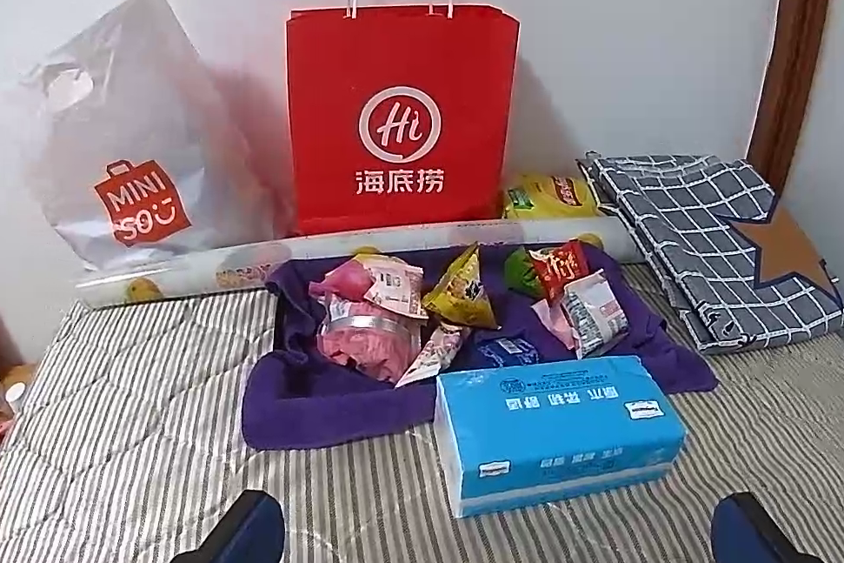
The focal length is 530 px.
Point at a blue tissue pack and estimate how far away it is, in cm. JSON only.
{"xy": [552, 431], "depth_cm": 32.8}
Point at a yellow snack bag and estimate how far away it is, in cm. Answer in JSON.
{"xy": [538, 195], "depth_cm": 65.2}
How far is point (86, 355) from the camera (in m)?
0.415
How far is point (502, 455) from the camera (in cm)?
31.1
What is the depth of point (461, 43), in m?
0.461
